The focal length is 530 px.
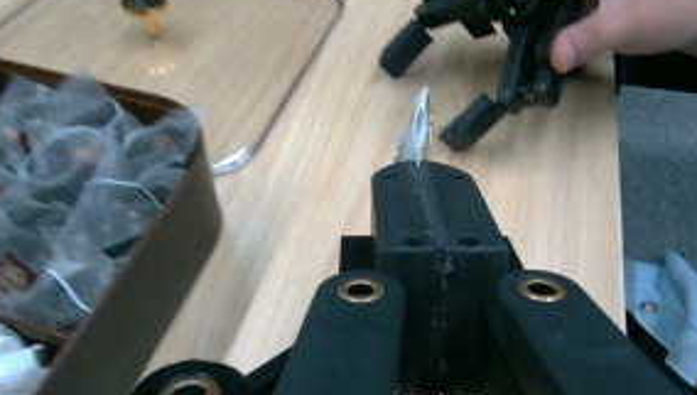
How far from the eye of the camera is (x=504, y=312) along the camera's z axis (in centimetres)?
7.4

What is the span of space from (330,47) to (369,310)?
1.223 feet

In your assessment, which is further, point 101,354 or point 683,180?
point 683,180

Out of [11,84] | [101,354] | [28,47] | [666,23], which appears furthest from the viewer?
[28,47]

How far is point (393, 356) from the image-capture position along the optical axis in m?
0.064

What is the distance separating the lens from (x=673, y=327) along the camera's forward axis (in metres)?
0.321

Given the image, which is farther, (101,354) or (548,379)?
(101,354)

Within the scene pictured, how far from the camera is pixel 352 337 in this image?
0.068m

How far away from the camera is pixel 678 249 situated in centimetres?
102.9

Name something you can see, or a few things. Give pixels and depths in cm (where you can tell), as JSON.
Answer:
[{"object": "tray", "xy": [165, 249], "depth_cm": 24.0}, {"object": "small thin sachet", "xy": [418, 131]}]

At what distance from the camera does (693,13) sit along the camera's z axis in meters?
0.310

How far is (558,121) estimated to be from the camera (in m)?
0.369

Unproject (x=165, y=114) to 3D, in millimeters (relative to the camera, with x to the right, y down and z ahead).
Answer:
(-92, -42, 276)

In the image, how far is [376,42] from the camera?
1.406 ft

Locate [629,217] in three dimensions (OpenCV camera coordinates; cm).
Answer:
(59.3, 4.1, 108.2)

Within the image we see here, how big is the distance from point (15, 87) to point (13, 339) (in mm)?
146

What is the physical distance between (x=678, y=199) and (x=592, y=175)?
962mm
